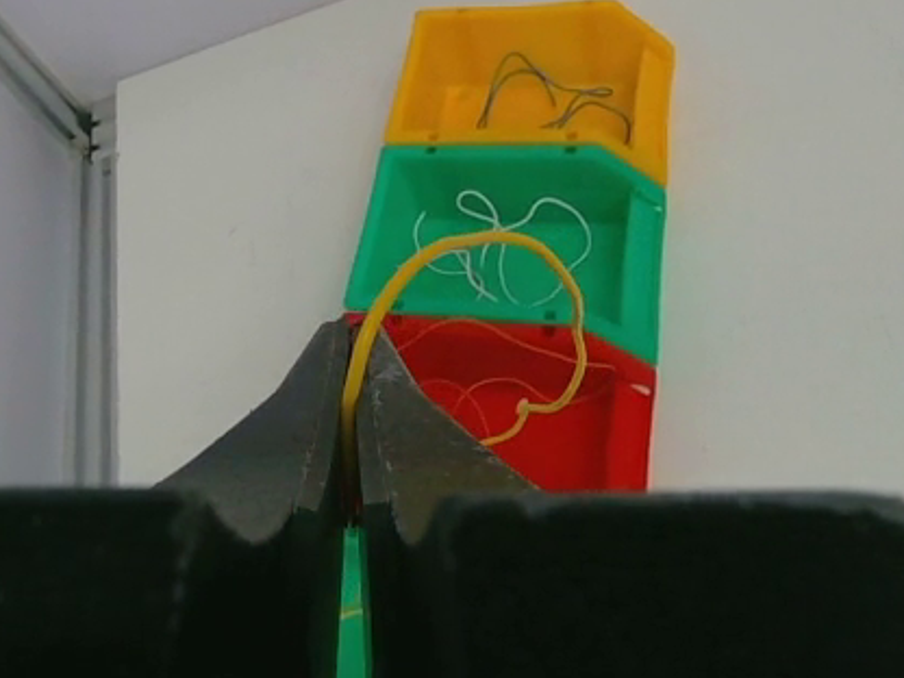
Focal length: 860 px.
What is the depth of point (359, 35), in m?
0.742
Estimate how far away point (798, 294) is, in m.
0.515
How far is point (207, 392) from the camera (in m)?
0.609
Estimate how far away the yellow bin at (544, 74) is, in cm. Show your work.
Actual size ≈ 18.2 cm
Opposite edges: (407, 58), (668, 96)
Apparent size = sqrt((668 - 407)^2 + (96 - 58)^2) = 264 px
Distance from the camera = focal length * actual size / apparent size = 860 * 18.2 / 264 = 59.3 cm
